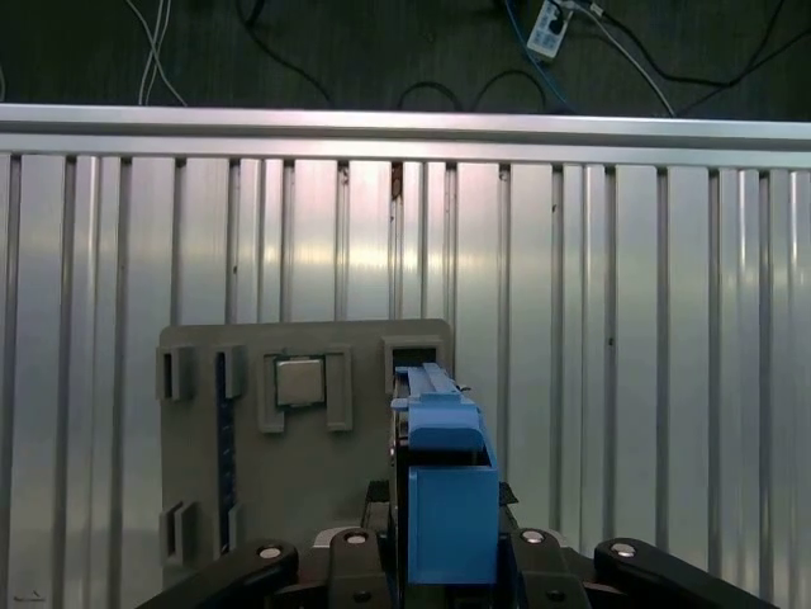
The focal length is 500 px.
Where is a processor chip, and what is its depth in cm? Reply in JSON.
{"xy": [298, 381], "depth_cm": 34.7}
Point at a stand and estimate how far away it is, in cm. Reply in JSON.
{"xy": [303, 508], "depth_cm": 35.5}
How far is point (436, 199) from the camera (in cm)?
37.2
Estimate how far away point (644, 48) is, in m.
1.255
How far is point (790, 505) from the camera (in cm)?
37.2
